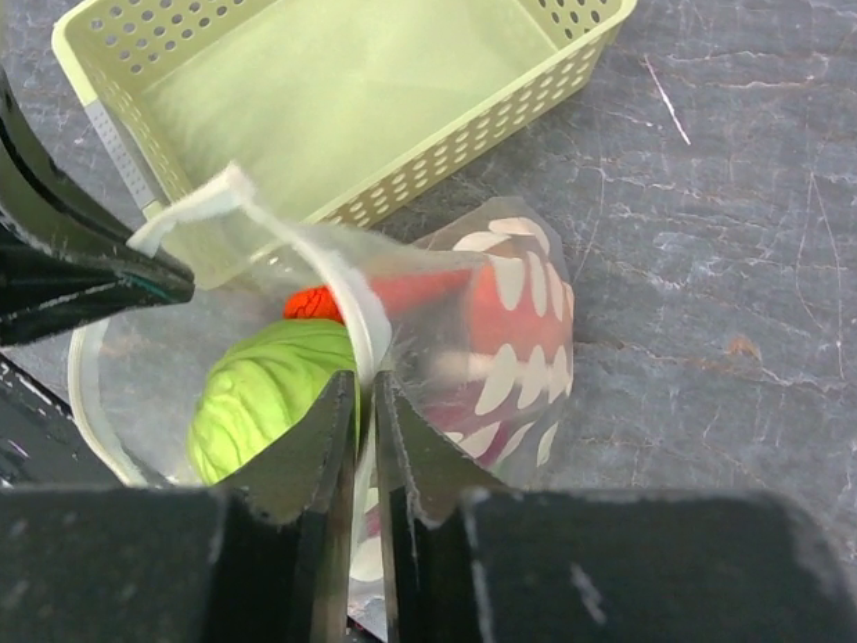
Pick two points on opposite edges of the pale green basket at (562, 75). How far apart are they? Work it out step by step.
Real span ≈ 29.9 cm
Edges: (80, 102), (560, 102)
Apparent span = 560 - 80 = 480 px
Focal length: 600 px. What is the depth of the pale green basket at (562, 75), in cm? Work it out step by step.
Depth = focal length · real span / apparent span = 600 · 29.9 / 480 = 37.4 cm
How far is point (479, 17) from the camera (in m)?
0.42
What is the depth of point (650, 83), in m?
0.39
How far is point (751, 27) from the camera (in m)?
0.39
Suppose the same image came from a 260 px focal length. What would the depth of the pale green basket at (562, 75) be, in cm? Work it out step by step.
Depth = focal length · real span / apparent span = 260 · 29.9 / 480 = 16.2 cm
